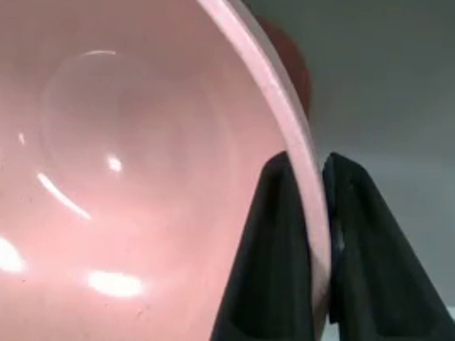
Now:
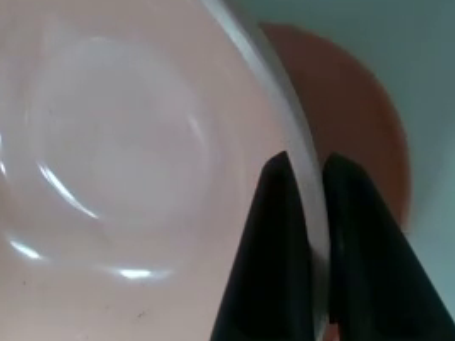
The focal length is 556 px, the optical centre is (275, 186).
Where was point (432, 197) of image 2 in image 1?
[322, 120]
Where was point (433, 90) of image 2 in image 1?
[331, 63]
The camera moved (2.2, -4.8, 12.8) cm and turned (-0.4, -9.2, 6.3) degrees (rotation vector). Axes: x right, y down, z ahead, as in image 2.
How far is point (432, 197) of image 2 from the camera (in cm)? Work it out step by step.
In image 1: (322, 120)
Lens distortion: small
Corrected for the turn = (322, 120) rotated by (0.4, 9.2, -6.3) degrees = (406, 104)
Disparity in y = 104 − 197 = -93 px
Pixels from centre = 104 − 186 = -82 px
Depth = (focal length × move down − pixels from centre × move ahead) ÷ disparity = (556 × (-4.8) − (-82) × 12.8) ÷ (-93) = (-2668.8 − (-1049.6)) ÷ (-93) = -1619.2 ÷ (-93) = 17.4 cm
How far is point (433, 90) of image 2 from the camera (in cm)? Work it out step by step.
In image 1: (331, 63)
Lens distortion: small
Corrected for the turn = (331, 63) rotated by (0.4, 9.2, -6.3) degrees = (409, 45)
Disparity in y = 45 − 90 = -45 px
Pixels from centre = 45 − 186 = -141 px
Depth = (focal length × move down − pixels from centre × move ahead) ÷ disparity = (556 × (-4.8) − (-141) × 12.8) ÷ (-45) = (-2668.8 − (-1804.8)) ÷ (-45) = -864 ÷ (-45) = 19.2 cm
